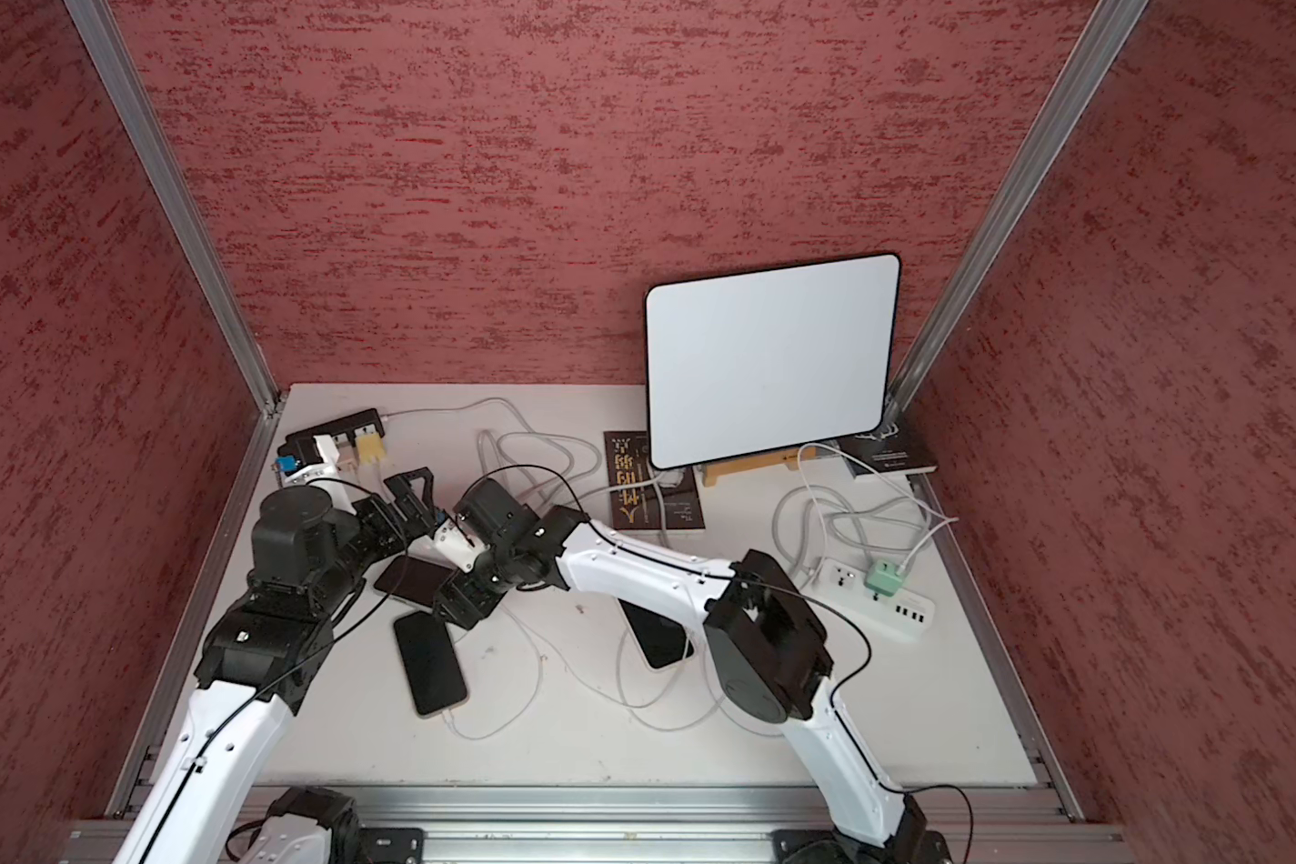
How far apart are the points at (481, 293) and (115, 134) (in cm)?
52.7
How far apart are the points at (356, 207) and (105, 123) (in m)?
0.31
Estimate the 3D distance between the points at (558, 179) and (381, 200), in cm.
26.3
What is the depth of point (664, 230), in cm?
100.6
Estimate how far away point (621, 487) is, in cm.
108.7
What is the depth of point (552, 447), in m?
1.16
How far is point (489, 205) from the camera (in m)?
0.97
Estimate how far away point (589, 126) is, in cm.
88.2
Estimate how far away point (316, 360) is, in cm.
121.8
